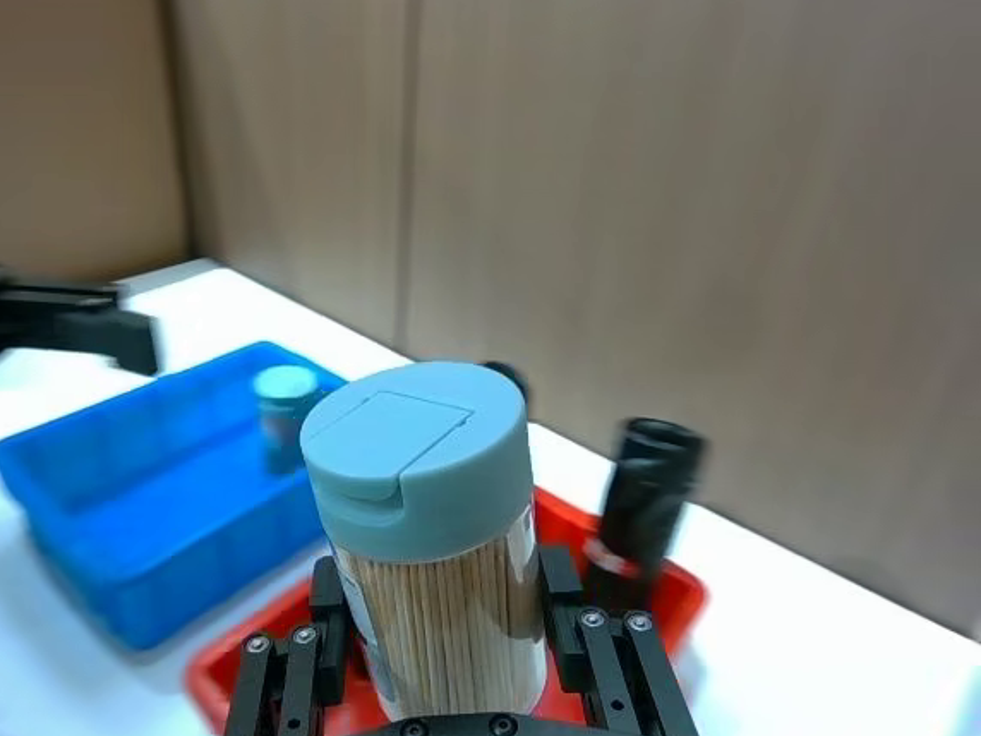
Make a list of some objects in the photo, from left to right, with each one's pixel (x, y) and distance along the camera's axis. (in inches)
small blue-capped bottle: [285, 395]; 19.9 in
black bottle: [659, 462]; 13.3 in

